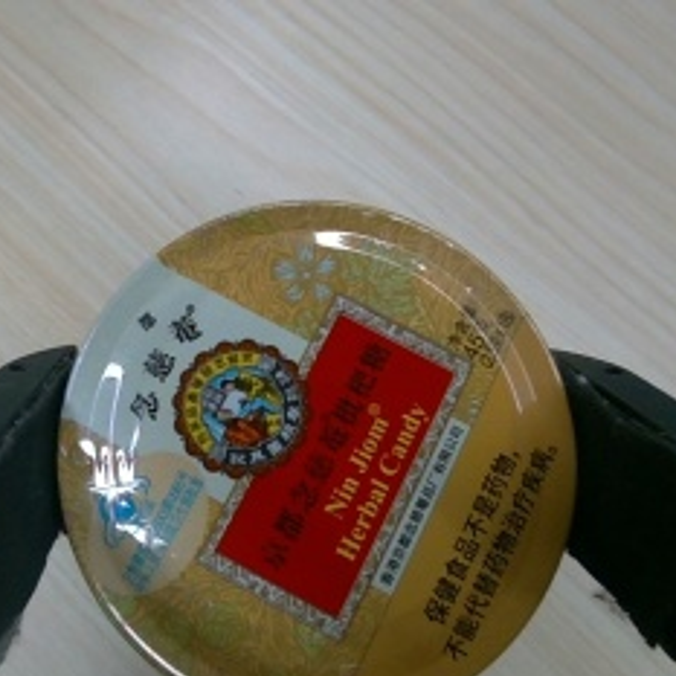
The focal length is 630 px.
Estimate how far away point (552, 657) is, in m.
0.154
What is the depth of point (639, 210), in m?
0.190
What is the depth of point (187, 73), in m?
0.189
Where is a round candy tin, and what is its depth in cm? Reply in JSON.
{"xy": [314, 462], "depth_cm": 7.4}
